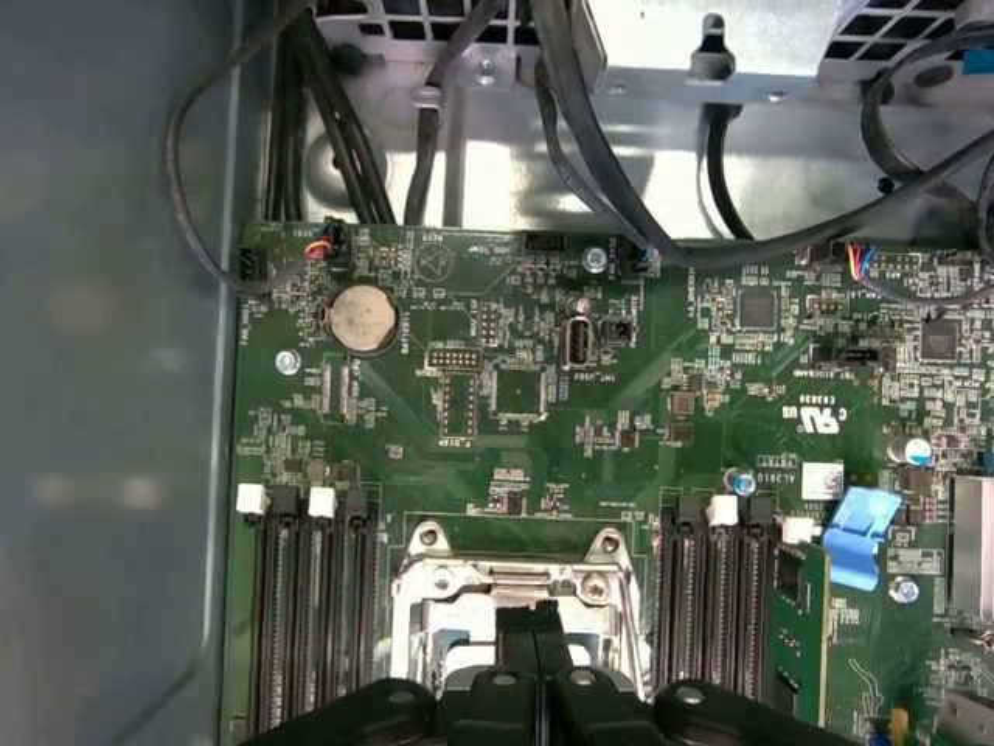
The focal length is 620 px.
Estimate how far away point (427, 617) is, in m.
0.184
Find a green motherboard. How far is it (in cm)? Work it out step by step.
Pixel: (525, 392)
Opposite edges: (233, 483), (950, 487)
Size in pixels = √((950 - 233)² + (487 - 483)²) = 717 px
True size ≈ 22.4 cm
Distance = focal length · true size / size in pixels = 620 · 22.4 / 717 = 19.4 cm
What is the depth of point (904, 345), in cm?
19.2
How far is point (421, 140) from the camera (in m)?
0.209
